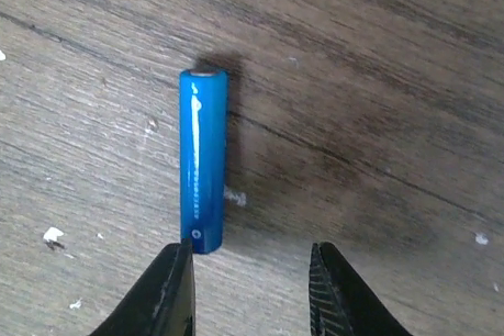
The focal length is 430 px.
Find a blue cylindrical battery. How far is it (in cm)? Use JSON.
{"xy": [202, 87], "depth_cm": 8.8}
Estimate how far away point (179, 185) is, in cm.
10.7
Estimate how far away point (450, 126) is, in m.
0.10
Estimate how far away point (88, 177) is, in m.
0.11
